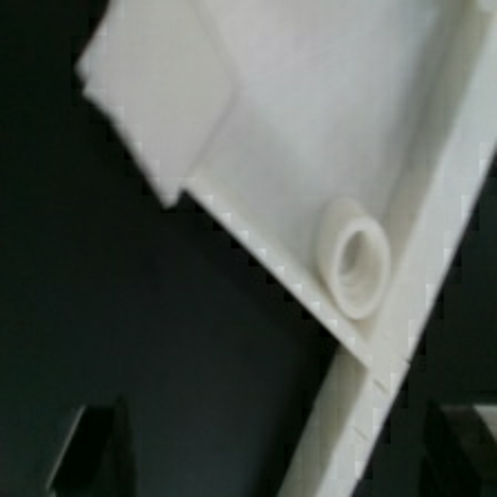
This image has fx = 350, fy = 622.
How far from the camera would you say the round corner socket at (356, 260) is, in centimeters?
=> About 19.7 centimeters
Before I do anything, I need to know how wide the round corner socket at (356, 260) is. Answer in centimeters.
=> About 3.8 centimeters
